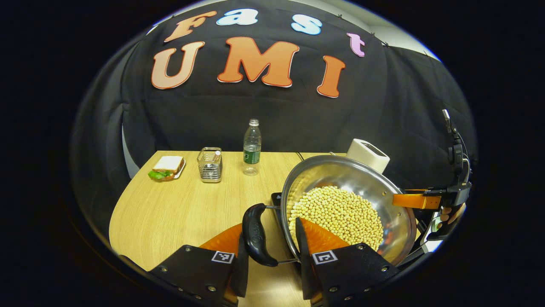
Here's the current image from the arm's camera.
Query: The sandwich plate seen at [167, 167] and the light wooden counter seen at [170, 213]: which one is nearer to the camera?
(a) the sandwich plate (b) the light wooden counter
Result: (b)
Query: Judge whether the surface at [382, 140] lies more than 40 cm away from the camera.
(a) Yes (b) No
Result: (a)
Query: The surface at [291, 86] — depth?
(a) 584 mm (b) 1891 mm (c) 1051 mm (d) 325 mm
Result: (a)
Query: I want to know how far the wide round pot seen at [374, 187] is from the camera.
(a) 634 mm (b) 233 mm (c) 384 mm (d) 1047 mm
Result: (b)
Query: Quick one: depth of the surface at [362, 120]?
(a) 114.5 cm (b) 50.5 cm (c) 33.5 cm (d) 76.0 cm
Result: (d)
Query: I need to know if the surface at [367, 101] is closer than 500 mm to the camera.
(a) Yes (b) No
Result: (b)
